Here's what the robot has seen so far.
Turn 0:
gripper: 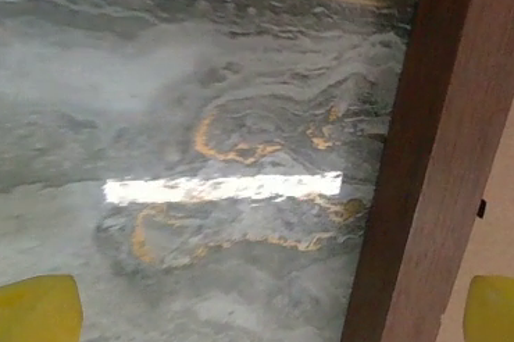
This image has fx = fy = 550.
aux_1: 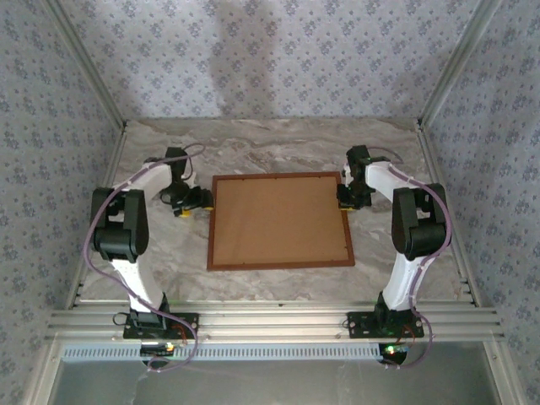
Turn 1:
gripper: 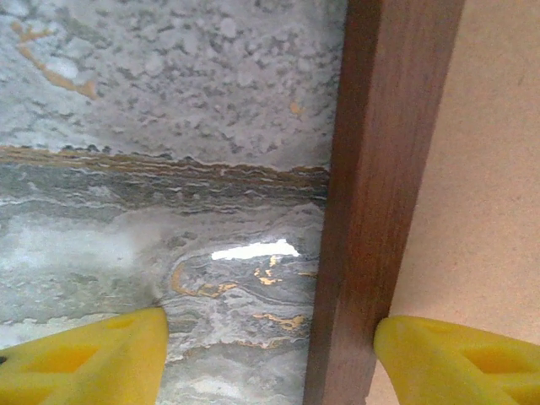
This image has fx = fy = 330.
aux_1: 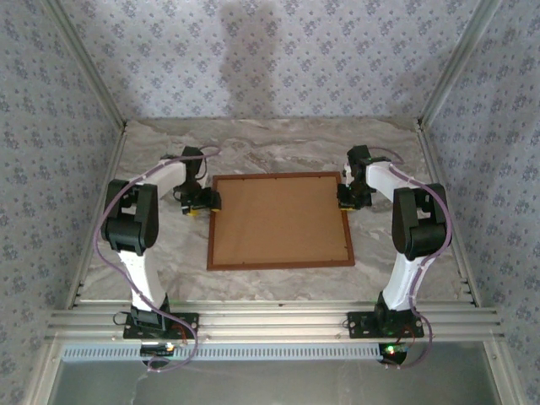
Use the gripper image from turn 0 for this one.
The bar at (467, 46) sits 5.6cm from the gripper's fingertips.
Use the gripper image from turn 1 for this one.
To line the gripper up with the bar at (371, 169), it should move 1.8cm right and 4.9cm up.
